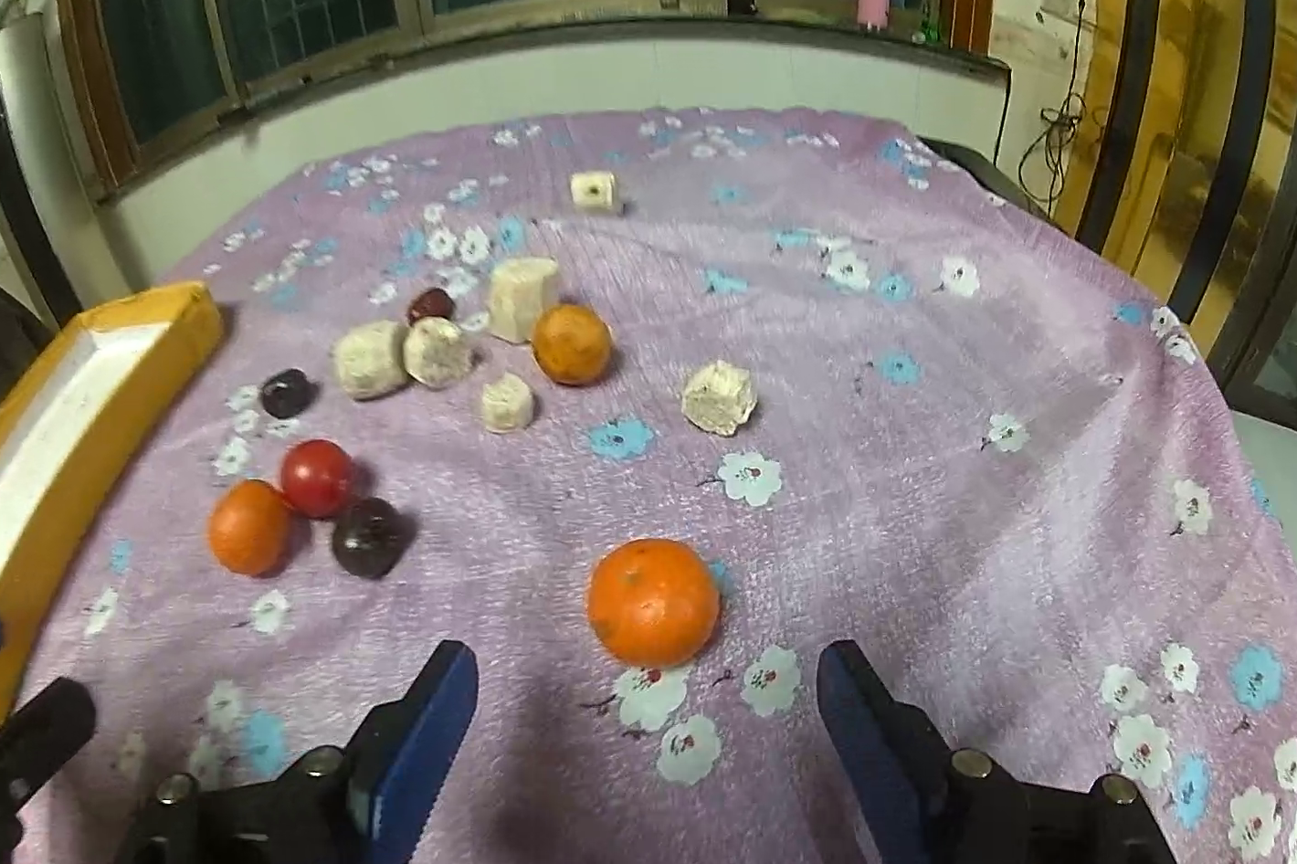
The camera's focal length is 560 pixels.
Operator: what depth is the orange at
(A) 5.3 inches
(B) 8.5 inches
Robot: A
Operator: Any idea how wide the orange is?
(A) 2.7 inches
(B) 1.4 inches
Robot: B
